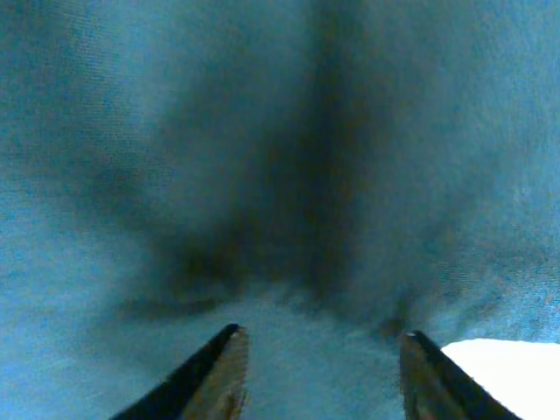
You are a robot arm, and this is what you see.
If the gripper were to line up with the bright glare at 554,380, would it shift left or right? Right.
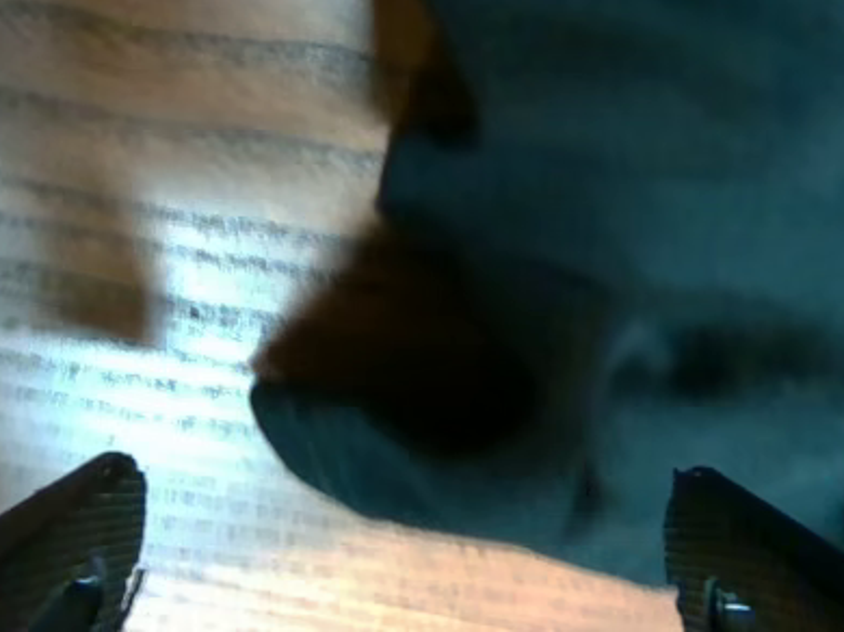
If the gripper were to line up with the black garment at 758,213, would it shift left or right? Right.
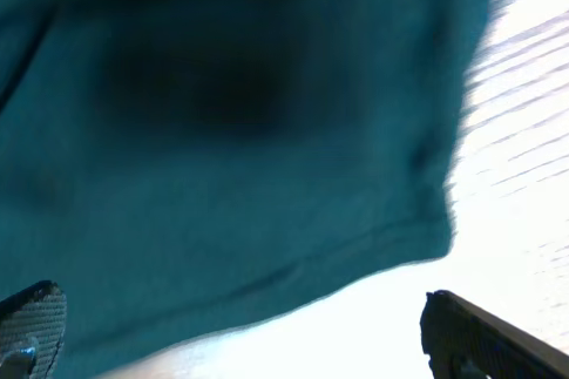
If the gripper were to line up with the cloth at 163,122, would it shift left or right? Left.
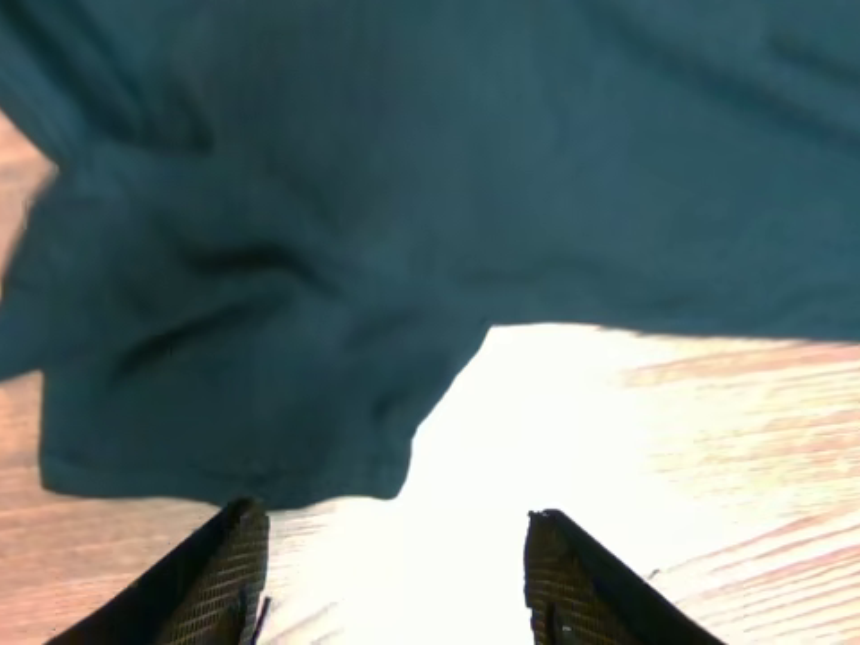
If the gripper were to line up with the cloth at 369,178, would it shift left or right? Left.
